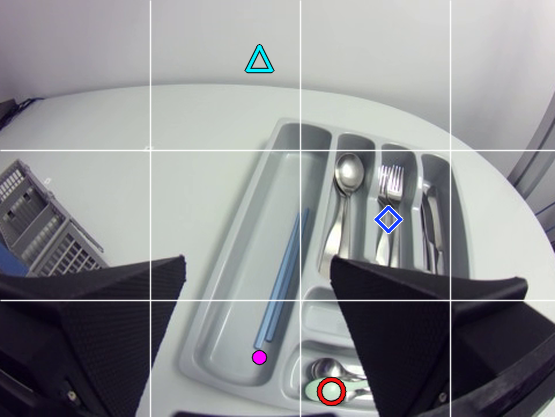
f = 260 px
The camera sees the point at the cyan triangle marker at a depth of 54 centimeters.
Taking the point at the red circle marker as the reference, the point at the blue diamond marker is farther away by 14 centimeters.
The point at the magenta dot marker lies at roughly 23 centimeters from the camera.
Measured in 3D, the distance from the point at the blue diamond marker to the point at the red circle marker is 23 centimeters.
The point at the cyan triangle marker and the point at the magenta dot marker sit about 58 centimeters from each other.
